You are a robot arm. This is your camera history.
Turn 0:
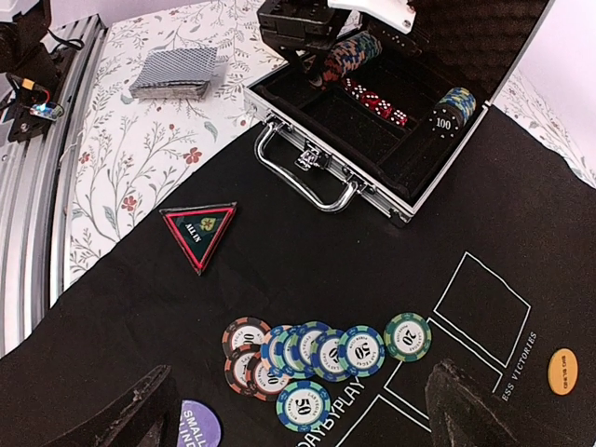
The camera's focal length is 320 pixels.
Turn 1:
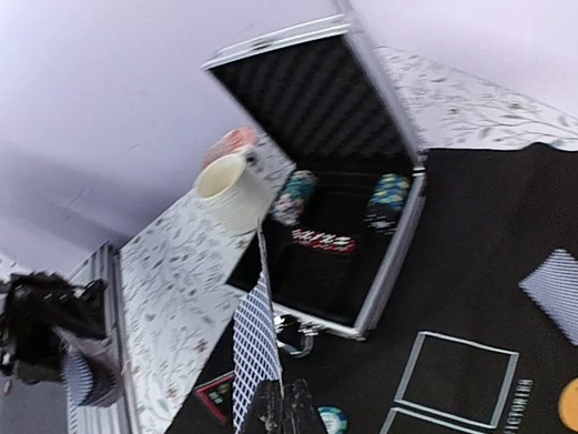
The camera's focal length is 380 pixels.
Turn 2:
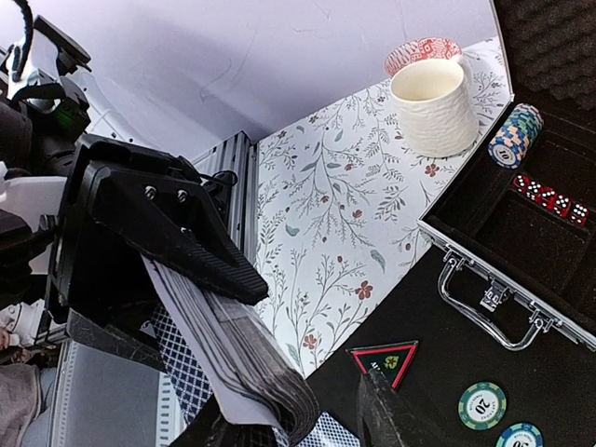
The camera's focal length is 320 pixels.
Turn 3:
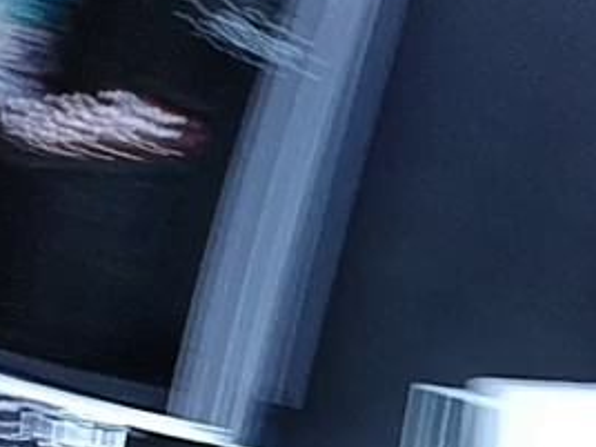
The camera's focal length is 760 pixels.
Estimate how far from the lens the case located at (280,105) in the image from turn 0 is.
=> 29.0cm
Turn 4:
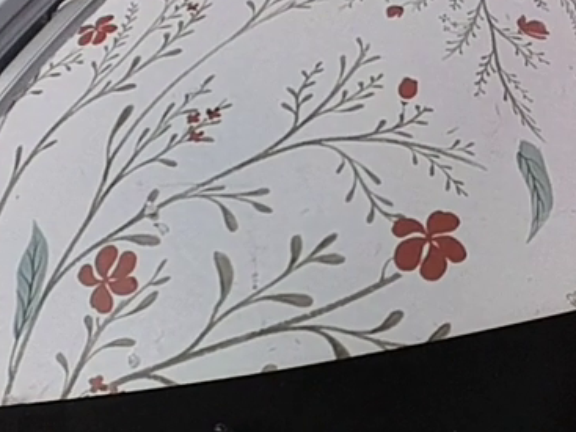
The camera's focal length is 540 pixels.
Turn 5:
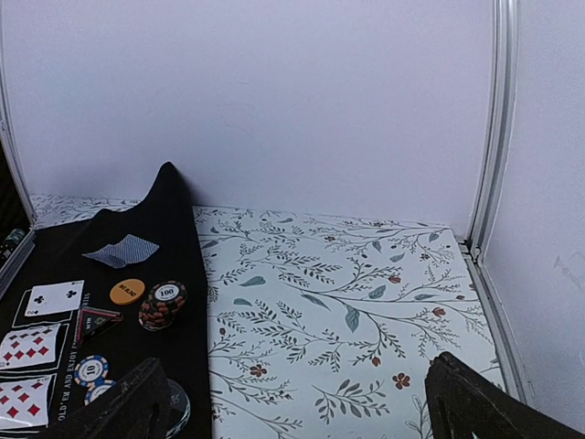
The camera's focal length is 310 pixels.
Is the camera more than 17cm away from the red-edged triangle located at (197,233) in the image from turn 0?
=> yes
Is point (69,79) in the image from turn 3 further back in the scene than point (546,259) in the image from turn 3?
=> yes
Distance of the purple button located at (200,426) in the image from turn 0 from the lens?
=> 19.2cm
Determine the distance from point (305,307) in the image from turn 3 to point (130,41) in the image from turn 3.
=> 16.3cm
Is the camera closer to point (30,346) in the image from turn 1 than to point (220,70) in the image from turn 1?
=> yes
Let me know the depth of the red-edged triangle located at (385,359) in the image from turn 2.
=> 26.1cm
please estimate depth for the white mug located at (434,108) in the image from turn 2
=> 29.7cm
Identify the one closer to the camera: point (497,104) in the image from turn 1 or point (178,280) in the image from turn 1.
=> point (497,104) in the image from turn 1
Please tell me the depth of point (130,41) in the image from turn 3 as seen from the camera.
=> 32.7cm
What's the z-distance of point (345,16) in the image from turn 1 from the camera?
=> 29.7cm
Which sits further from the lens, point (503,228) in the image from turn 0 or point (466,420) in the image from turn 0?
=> point (503,228) in the image from turn 0
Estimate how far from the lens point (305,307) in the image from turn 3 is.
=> 23.2cm
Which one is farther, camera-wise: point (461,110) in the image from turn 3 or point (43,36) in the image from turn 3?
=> point (43,36) in the image from turn 3
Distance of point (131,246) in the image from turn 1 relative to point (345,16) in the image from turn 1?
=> 61.8cm
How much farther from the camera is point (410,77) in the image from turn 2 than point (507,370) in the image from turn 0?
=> 11.9cm
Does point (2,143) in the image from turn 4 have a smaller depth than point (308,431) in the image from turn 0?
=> yes
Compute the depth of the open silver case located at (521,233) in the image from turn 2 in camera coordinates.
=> 24.9cm
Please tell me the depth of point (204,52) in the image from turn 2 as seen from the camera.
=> 49.9cm
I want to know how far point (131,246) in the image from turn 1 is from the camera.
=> 72.8cm
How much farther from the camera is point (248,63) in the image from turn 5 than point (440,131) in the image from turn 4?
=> 30.8cm
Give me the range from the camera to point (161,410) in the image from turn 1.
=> 43.6cm
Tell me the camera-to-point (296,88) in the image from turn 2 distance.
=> 57.0cm
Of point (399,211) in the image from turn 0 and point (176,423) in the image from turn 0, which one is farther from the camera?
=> point (399,211) in the image from turn 0
